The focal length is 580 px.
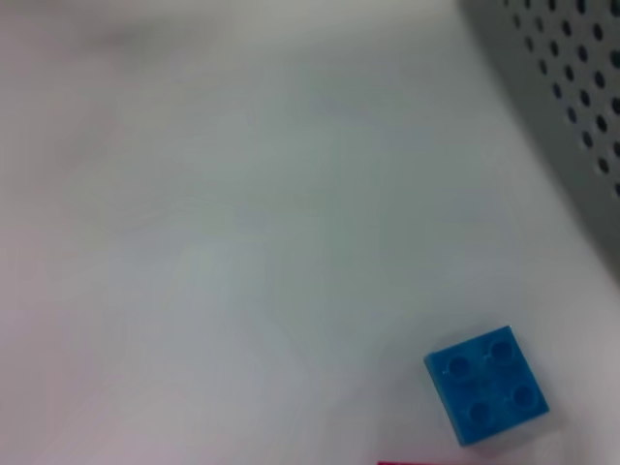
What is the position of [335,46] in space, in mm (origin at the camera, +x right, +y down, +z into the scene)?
(9, -83, 260)

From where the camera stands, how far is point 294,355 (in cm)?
21.7

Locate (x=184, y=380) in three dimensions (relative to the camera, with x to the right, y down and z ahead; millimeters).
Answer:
(-48, 53, 214)

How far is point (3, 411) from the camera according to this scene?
211 mm

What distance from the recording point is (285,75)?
25.6 cm

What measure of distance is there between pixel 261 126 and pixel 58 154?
8.4 cm

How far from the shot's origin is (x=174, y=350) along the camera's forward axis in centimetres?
21.8

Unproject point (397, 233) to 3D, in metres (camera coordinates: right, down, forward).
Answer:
(0.032, 0.000, 0.233)

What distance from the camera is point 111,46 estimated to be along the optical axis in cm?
26.0

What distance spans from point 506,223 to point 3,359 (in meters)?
0.20

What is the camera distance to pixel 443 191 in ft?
0.78

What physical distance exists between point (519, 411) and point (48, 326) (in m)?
0.17

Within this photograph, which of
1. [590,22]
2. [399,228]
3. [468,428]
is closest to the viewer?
[590,22]

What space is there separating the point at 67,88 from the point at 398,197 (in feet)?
0.49

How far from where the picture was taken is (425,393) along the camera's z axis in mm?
213

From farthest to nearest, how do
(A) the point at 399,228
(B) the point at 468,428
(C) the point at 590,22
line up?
(A) the point at 399,228 > (B) the point at 468,428 > (C) the point at 590,22

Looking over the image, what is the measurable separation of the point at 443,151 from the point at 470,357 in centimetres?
8.6

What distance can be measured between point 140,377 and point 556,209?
6.77 inches

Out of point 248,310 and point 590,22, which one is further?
point 248,310

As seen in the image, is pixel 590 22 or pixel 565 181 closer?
pixel 590 22

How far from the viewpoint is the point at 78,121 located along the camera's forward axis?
24.8 cm

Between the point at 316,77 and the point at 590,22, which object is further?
the point at 316,77

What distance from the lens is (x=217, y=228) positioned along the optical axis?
23.3cm
